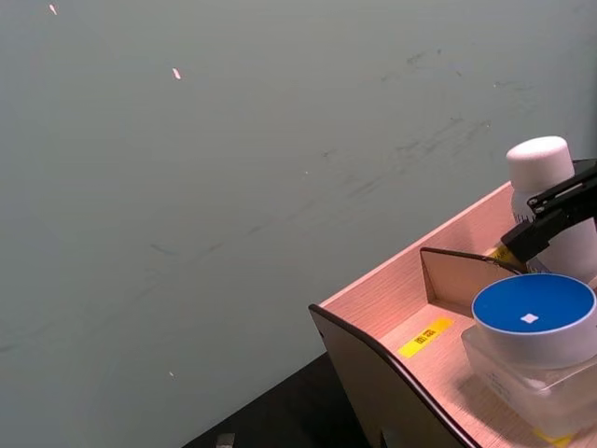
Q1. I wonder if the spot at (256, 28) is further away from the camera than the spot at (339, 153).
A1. no

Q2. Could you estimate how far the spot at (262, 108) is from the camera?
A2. 387 millimeters

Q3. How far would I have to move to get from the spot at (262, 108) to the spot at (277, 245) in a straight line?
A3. 150 millimeters

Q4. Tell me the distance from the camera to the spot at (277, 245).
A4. 418 millimeters

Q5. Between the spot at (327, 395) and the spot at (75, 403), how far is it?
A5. 259 millimeters

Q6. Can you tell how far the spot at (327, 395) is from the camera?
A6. 377 millimeters

